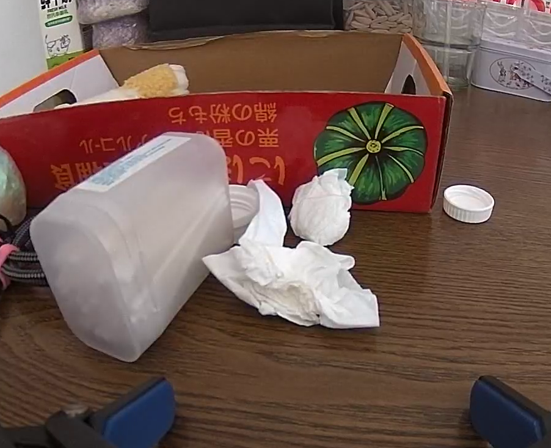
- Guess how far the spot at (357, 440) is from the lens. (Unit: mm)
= 137
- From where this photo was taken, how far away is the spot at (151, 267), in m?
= 0.162
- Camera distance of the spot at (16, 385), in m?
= 0.164
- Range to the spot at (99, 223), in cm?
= 14.5
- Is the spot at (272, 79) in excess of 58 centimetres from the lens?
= no
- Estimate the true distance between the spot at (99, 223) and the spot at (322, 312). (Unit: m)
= 0.090
